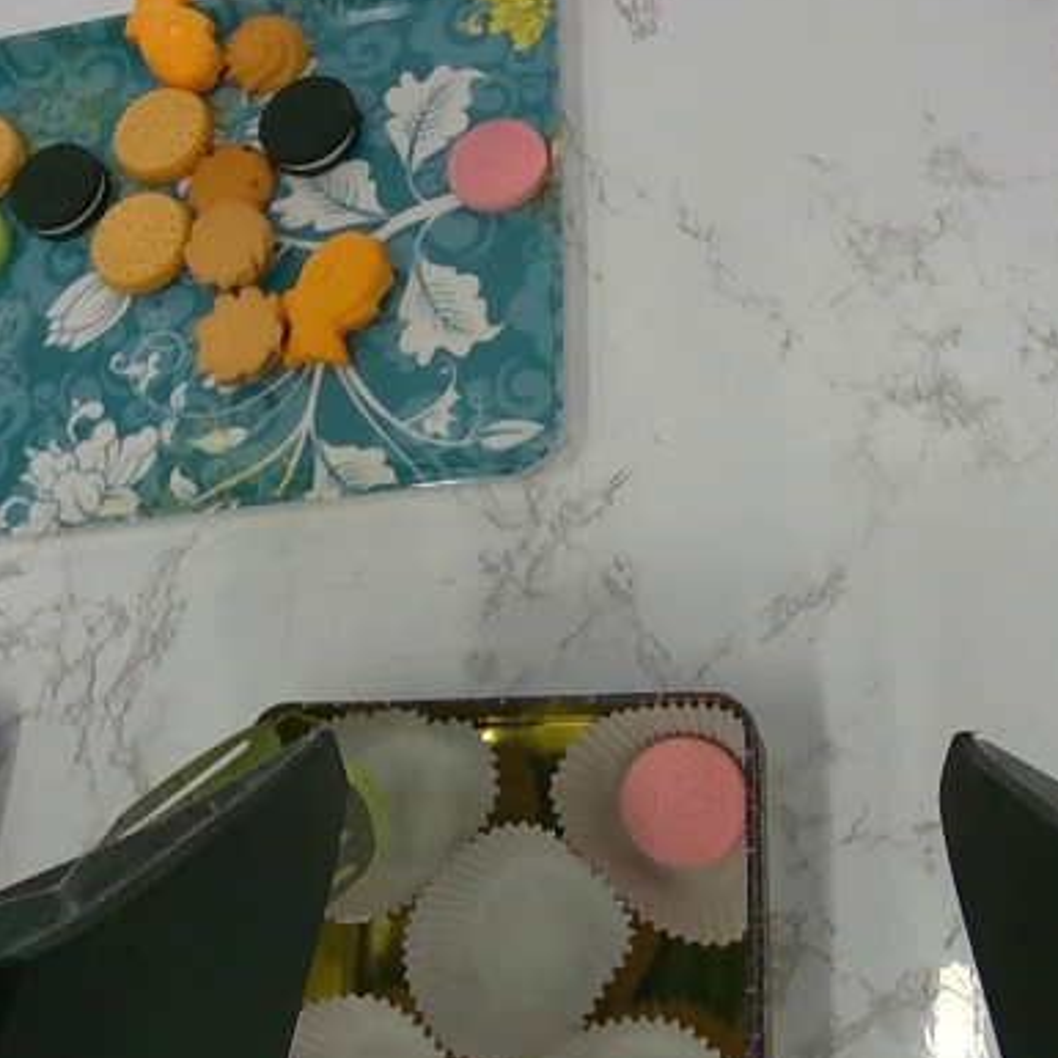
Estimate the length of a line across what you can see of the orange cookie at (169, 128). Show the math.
True size: about 4.7 cm
Opposite edges: (127, 171), (199, 99)
Size in pixels = sqrt((199 - 127)^2 + (171 - 99)^2) = 102 px
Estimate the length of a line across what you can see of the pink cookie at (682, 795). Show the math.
True size: about 4.4 cm
Opposite edges: (682, 737), (682, 867)
Size in pixels = 867 - 737 = 130 px
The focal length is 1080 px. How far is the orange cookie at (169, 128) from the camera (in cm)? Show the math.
Distance = focal length * true size / size in pixels = 1080 * 4.7 / 102 = 49.8 cm
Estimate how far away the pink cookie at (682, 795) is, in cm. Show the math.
Distance = focal length * true size / size in pixels = 1080 * 4.4 / 130 = 36.6 cm
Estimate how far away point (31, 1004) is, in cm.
7.6
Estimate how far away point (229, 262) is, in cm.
45.9
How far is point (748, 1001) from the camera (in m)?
0.318
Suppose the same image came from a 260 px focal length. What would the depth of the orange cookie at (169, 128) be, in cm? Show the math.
Distance = focal length * true size / size in pixels = 260 * 4.7 / 102 = 12.0 cm
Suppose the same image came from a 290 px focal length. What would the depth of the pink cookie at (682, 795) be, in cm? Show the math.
Distance = focal length * true size / size in pixels = 290 * 4.4 / 130 = 9.8 cm
